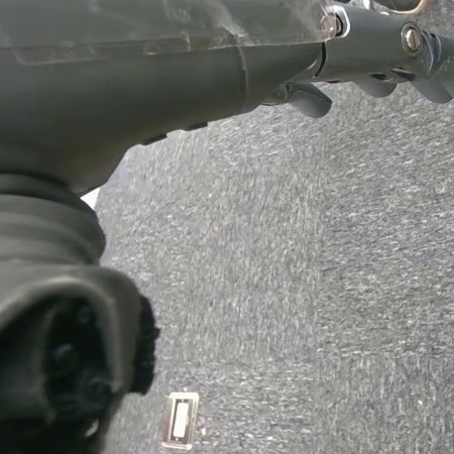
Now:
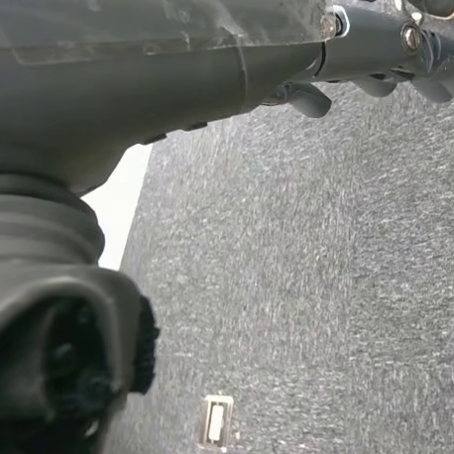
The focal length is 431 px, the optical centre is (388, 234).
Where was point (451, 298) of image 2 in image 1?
[416, 288]
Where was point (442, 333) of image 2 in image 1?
[408, 322]
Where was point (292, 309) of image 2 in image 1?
[260, 303]
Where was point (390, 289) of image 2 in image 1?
[357, 281]
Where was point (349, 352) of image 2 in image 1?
[317, 343]
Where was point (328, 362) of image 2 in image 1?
[296, 354]
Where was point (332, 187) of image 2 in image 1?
[300, 182]
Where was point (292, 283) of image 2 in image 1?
[260, 278]
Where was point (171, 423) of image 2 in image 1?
[133, 423]
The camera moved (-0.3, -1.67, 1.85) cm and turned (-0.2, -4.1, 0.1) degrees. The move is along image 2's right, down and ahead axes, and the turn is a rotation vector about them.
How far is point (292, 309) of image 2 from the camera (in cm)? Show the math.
Same point in image 1: (260, 303)
Lens distortion: small
With the camera's turn undone = (260, 303) rotated by (0.2, 4.1, -0.1) degrees = (293, 300)
Parallax in y = 300 - 309 = -9 px, too small to triangulate
Estimated depth ≈ 93.5 cm
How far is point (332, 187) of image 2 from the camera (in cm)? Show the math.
Same point in image 1: (300, 182)
Lens distortion: small
With the camera's turn undone = (300, 182) rotated by (0.2, 4.1, -0.1) degrees = (332, 181)
Parallax in y = 181 - 187 = -6 px, too small to triangulate
Estimated depth ≈ 95.3 cm
